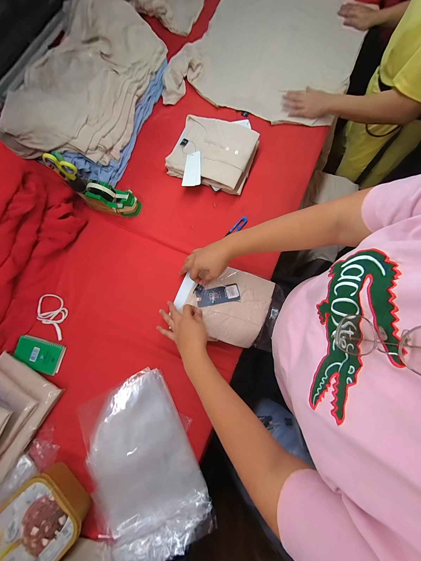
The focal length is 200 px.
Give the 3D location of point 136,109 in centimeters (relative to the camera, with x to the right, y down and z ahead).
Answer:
(-25.6, -59.4, 68.7)

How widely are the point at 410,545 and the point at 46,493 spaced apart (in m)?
0.671

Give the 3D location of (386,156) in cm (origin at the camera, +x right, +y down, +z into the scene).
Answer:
(72.0, -50.7, 81.0)

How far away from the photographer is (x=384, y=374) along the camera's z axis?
0.628 feet

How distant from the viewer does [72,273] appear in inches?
24.62

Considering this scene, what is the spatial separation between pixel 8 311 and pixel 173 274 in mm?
453

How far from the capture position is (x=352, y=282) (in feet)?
0.800

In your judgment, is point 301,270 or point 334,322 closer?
point 334,322

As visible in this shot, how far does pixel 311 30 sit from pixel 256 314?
1159 mm

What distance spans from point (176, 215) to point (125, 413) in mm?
583

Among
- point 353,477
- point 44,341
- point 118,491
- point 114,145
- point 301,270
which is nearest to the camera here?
point 353,477

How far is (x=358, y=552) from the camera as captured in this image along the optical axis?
0.567ft

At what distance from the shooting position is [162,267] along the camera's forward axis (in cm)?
62.5

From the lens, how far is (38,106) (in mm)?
576

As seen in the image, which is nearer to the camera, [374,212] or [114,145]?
[374,212]

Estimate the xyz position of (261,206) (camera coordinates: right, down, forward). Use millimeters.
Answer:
(169, -246, 656)

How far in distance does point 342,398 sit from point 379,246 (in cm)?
17.8

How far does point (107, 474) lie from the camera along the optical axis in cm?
50.8

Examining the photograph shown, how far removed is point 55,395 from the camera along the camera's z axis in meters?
0.529

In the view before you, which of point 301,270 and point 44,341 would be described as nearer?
point 44,341

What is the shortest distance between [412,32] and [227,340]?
100.5 cm

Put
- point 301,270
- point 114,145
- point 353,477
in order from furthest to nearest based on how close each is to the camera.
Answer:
1. point 301,270
2. point 114,145
3. point 353,477

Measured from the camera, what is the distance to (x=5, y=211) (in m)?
0.458
